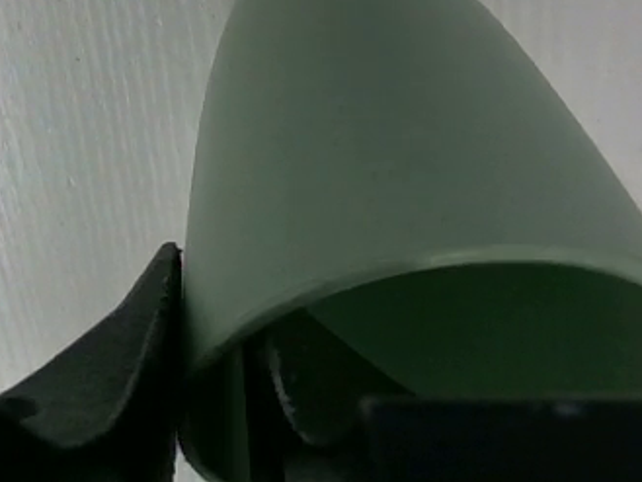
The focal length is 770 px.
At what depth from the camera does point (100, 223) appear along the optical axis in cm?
21.0

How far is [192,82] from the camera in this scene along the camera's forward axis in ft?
0.636

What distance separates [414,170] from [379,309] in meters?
0.062

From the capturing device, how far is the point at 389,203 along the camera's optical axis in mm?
100

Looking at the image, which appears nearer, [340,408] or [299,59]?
[340,408]

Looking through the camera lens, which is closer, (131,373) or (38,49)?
(131,373)

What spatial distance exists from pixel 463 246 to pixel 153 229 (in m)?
0.137

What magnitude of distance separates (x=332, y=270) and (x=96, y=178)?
0.126m

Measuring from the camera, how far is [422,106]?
11.4 cm

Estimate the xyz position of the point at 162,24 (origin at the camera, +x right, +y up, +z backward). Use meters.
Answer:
(-0.039, 0.054, -0.184)

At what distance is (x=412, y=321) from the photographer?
0.527 ft

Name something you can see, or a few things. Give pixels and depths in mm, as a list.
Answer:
- green cup (418,131): 110 mm

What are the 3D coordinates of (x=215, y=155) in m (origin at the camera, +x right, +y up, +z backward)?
(-0.018, 0.015, -0.129)

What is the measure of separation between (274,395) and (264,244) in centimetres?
2.8

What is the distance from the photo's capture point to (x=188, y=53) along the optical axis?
18.9 cm

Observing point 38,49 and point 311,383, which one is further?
point 38,49

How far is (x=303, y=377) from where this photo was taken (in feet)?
0.283

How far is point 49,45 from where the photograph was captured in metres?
0.181
